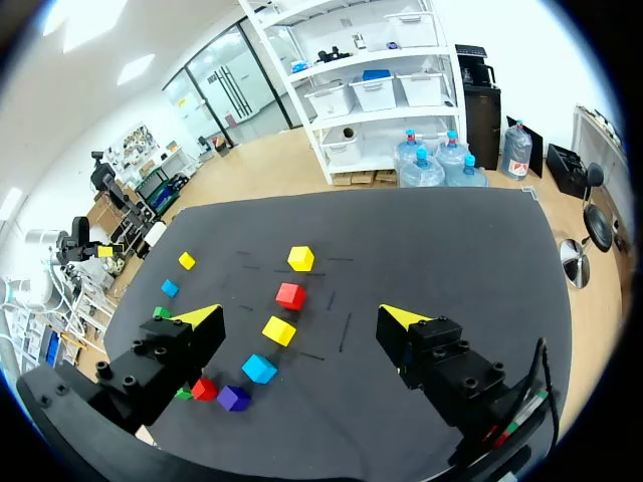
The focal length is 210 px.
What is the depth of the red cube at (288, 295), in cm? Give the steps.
Physical size ≈ 3.9 cm
Opposite edges: (278, 291), (302, 301)
Apparent size = √((302 - 278)² + (301 - 291)²) = 26 px
Distance from the camera = focal length · physical size / apparent size = 210 · 3.9 / 26 = 31.5 cm
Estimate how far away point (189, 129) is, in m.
4.257
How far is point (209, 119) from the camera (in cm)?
398.1
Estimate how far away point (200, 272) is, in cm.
46.5
